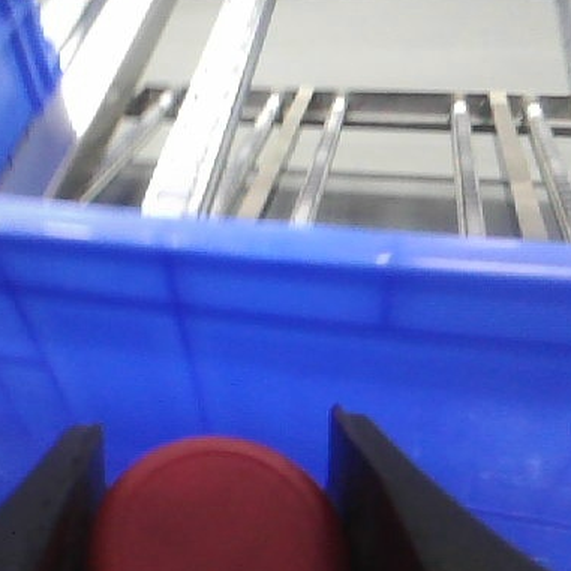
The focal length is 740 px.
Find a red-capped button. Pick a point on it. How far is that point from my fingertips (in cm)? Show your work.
Where the fingertips would meet: pixel (221, 476), depth ≈ 11.7 cm
Red-capped button: pixel (218, 546), depth ≈ 9.6 cm
Ahead = object depth - fingertip depth = 9.6 - 11.7 = -2.1 cm
Right of the fingertips ≈ -0.1 cm
Down from the fingertips ≈ 0.3 cm
Distance = sqrt(ahead^2 + right^2 + down^2) = sqrt((-2.1)^2 + (-0.1)^2 + 0.3^2) = 2.1 cm
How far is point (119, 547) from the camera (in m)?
0.095
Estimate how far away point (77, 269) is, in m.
0.252
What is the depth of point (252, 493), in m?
0.101
